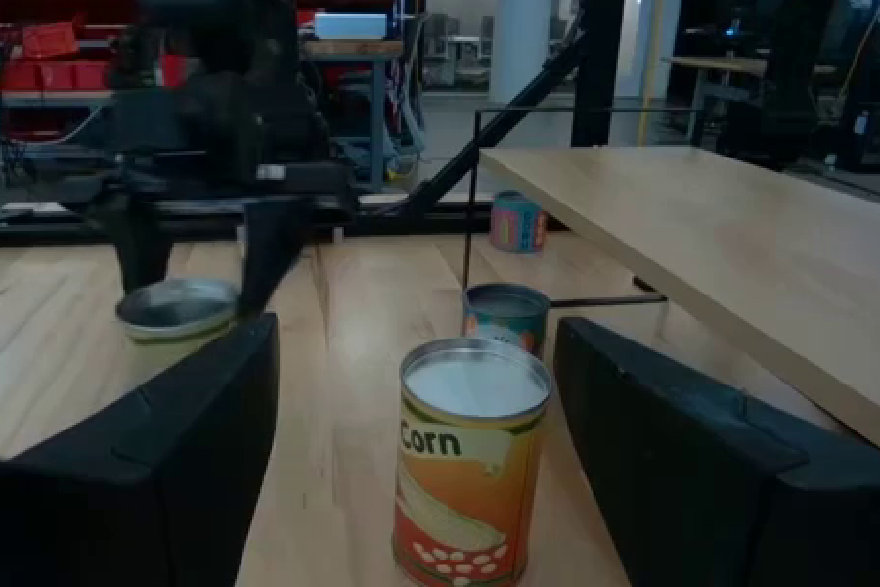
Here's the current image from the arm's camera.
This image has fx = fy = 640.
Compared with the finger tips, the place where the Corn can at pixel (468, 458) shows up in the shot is lower.
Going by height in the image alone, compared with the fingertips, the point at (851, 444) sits lower.
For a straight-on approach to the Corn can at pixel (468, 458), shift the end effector 29 mm to the right and 123 mm down.
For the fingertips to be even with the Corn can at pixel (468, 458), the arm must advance 124 mm.
